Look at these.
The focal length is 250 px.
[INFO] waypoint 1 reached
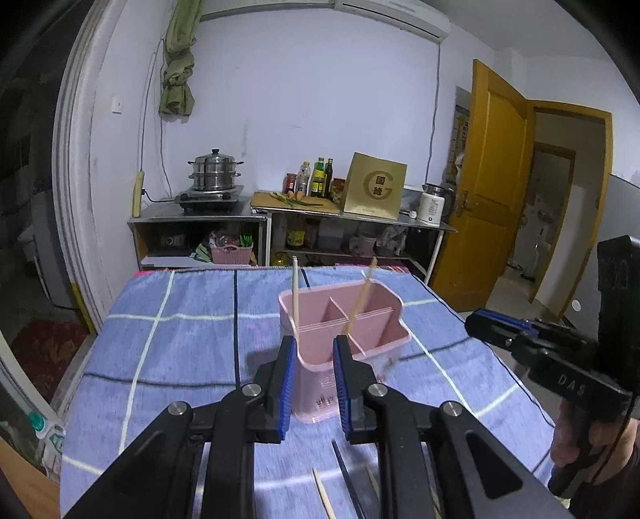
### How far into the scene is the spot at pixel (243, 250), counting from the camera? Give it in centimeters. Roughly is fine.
119 centimeters

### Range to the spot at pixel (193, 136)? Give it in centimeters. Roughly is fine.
122 centimeters

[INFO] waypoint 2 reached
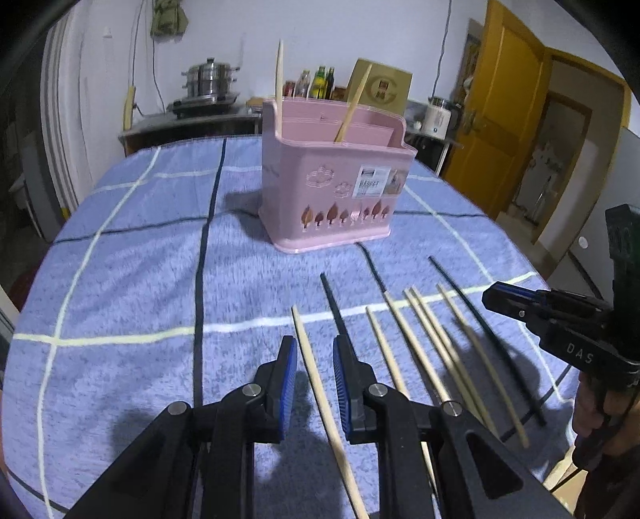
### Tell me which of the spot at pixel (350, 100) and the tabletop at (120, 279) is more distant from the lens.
the spot at pixel (350, 100)

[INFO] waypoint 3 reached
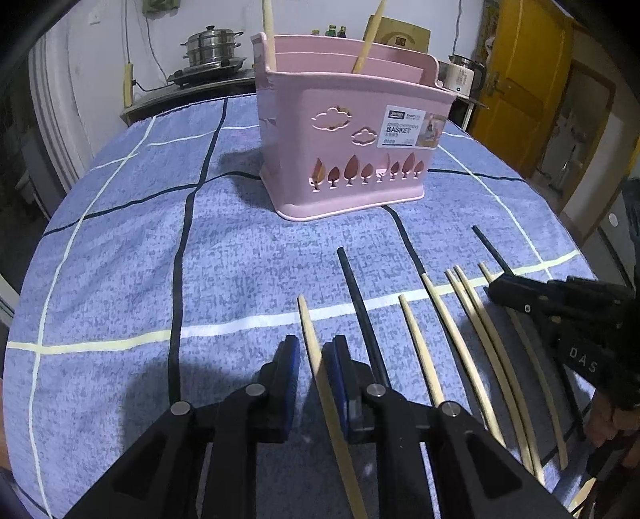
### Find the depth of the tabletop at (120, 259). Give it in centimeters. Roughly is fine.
15 centimeters

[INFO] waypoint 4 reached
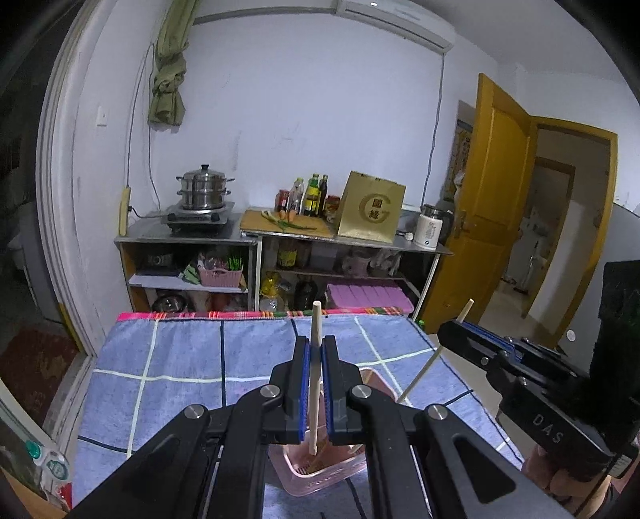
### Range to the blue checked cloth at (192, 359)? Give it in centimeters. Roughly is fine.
41 centimeters

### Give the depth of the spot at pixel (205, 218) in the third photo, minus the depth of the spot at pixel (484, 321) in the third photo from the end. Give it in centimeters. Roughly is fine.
-4 centimeters

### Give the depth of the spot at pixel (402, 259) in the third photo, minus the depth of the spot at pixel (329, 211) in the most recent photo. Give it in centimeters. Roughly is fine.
-129 centimeters

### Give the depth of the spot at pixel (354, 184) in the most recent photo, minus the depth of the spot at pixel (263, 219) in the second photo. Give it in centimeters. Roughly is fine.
80 centimeters

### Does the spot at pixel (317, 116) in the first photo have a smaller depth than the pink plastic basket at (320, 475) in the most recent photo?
nope

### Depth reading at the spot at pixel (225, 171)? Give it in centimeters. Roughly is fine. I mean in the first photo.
113 centimeters

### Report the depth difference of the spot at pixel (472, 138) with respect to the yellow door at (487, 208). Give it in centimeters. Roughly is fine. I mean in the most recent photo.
-23 centimeters

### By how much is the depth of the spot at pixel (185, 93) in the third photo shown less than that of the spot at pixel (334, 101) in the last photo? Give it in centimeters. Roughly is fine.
50 centimeters

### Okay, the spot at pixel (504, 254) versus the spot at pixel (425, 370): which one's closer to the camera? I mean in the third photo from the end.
the spot at pixel (425, 370)

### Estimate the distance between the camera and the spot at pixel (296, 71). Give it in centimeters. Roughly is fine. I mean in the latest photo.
108 centimeters

